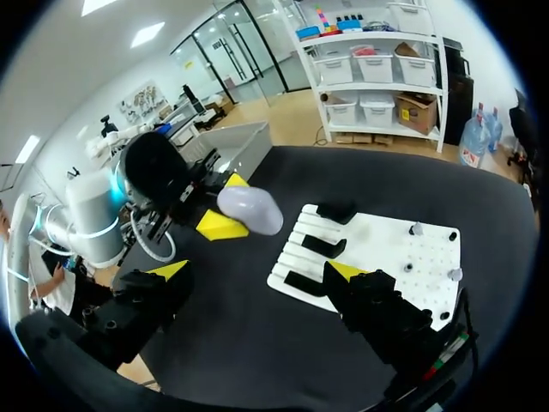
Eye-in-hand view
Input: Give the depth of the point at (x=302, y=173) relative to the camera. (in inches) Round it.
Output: 16 in from the camera.
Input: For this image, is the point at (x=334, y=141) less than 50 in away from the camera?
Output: no
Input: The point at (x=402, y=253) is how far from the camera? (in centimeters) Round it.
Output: Around 19 cm.
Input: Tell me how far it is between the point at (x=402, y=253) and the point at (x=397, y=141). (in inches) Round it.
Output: The distance is about 64 in.
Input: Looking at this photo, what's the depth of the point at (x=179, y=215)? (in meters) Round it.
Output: Roughly 0.18 m from the viewpoint.
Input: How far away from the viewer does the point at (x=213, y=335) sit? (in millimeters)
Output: Maybe 230 mm.
